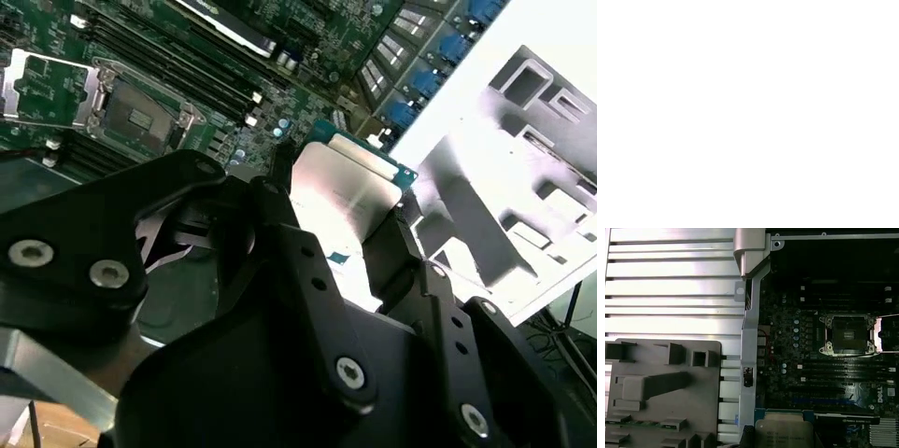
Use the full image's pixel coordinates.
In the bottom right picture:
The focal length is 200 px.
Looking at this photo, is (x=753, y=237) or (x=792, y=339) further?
(x=792, y=339)

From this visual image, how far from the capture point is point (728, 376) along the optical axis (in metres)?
0.358

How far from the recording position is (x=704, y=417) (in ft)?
1.153

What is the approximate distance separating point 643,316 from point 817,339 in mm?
324

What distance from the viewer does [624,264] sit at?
390 millimetres

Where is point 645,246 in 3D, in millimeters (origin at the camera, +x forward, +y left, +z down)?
(390, 209, -180)

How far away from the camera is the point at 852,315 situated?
32.8 cm

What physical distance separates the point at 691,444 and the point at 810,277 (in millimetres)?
338

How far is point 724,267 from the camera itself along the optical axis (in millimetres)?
377

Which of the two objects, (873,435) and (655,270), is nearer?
(873,435)

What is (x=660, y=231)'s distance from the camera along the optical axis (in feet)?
1.282

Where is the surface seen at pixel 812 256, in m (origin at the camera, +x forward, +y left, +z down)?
(0.241, -0.074, -0.100)

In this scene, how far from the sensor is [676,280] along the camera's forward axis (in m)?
0.380

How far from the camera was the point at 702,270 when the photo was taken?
37.9cm

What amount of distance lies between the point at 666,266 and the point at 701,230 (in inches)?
3.81

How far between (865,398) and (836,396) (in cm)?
4.6

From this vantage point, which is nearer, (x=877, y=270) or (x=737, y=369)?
(x=877, y=270)
